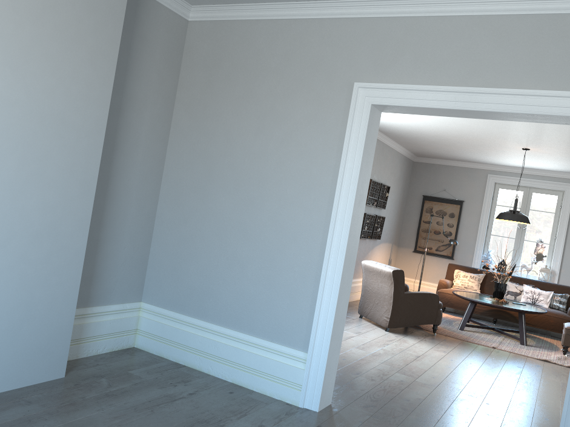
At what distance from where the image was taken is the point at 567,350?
22.9 ft

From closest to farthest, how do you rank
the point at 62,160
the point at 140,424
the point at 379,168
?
1. the point at 140,424
2. the point at 62,160
3. the point at 379,168

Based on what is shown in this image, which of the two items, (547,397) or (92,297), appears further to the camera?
(547,397)

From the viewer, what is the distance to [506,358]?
248 inches

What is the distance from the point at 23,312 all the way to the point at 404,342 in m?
4.36

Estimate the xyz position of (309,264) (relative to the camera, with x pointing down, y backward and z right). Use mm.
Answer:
(353, -3678, 166)

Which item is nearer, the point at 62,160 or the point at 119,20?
the point at 62,160

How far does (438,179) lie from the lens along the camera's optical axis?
10.5m

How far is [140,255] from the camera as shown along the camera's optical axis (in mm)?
4251

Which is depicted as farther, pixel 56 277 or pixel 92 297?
pixel 92 297

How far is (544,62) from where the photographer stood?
3.09 m

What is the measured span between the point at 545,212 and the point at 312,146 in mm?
7365

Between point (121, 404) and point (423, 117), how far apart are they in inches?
205

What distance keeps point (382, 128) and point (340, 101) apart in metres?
4.67

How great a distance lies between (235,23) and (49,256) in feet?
7.21

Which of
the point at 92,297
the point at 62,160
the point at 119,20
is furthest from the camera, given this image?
the point at 92,297

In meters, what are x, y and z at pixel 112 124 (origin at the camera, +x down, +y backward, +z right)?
(-0.63, -3.79, -1.22)

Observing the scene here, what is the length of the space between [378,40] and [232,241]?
1.74m

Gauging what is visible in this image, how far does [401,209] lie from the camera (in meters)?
10.5

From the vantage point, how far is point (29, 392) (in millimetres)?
3089

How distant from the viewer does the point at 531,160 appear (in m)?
8.72

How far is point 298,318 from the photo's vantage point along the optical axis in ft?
12.1

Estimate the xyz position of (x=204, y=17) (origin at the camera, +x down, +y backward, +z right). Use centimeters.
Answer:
(-154, -423, -63)
